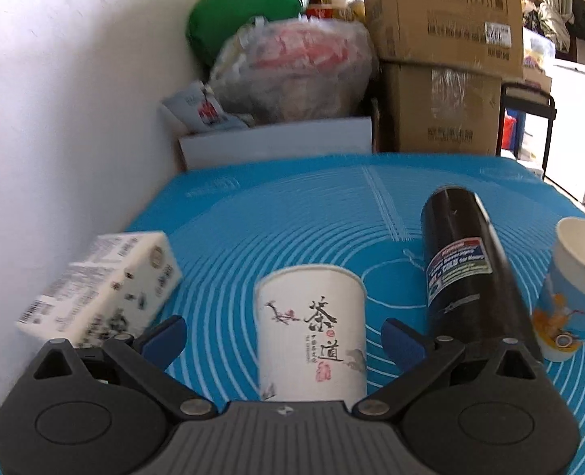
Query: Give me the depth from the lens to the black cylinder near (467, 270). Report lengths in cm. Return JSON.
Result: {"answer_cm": 14.6}
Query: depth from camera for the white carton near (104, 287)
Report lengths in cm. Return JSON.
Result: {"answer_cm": 17.6}
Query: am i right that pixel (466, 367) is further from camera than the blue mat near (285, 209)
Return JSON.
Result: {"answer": false}
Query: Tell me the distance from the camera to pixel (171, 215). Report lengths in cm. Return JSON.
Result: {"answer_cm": 39.2}
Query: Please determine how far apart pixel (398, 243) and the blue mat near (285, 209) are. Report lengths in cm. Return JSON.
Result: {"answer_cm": 14.4}
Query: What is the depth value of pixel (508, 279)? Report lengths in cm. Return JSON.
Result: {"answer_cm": 13.5}
